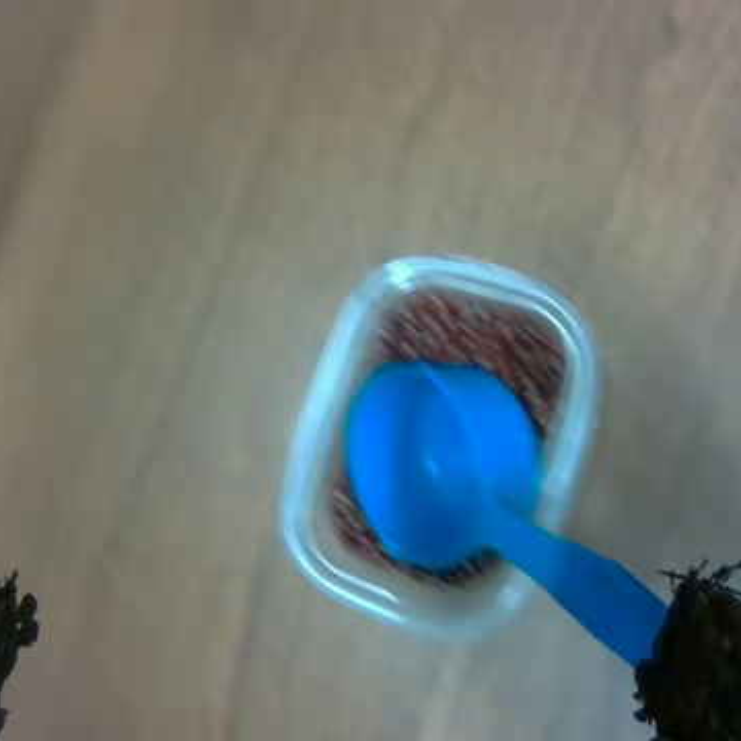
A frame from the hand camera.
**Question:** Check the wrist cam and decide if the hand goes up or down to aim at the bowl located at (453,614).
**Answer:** Down

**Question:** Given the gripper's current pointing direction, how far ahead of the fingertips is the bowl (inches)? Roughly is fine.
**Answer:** Roughly 6 inches

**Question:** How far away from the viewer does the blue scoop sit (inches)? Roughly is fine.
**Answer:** Roughly 11 inches

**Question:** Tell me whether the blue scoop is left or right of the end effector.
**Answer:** Right

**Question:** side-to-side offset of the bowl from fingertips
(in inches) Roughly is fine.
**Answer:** 2 inches to the right

